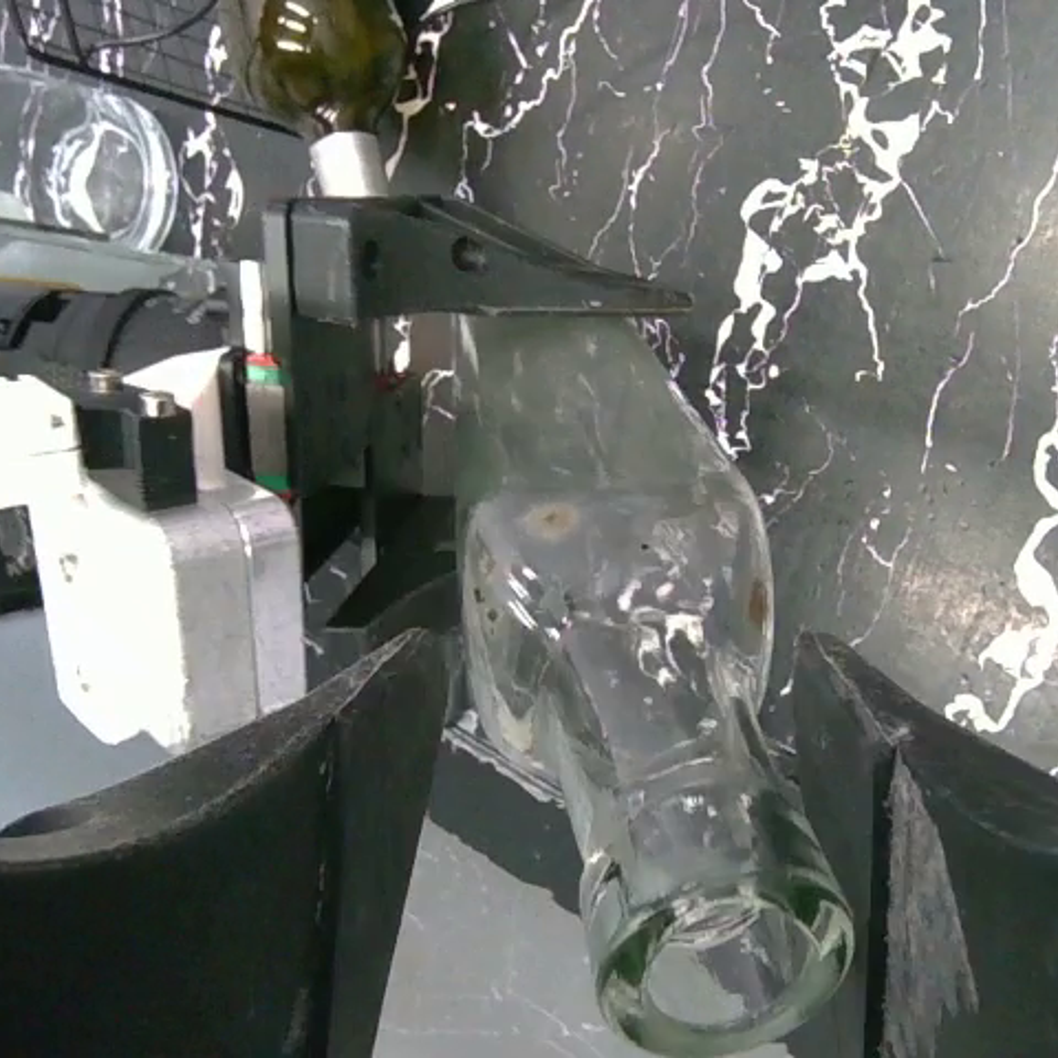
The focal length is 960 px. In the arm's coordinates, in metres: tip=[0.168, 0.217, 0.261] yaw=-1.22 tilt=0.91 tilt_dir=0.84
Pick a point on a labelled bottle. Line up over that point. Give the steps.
Labelled bottle: pixel (611, 527)
Going straight down, the gripper lands at: (646, 640)
Error right in the image ≈ -0.016 m
Error up in the image ≈ 0.017 m
Image right, in the arm's axes = (cos(yaw), sin(yaw)) = (cos(-1.22), sin(-1.22)) = (0.344, -0.939)
Image up, in the arm's axes = (-sin(yaw), cos(yaw)) = (0.939, 0.344)
Move = error right × image right + error up × image up = -0.016 × (0.344, -0.939) + 0.017 × (0.939, 0.344) = (0.010, 0.021) m
Goal = tip + move = (0.168, 0.217) + (0.010, 0.021) = (0.178, 0.238) m
Distance to move = √(0.010² + 0.021²) = 0.023 m
Already lined up (within 0.02 m)? 0.023 ≥ 0.02, so no
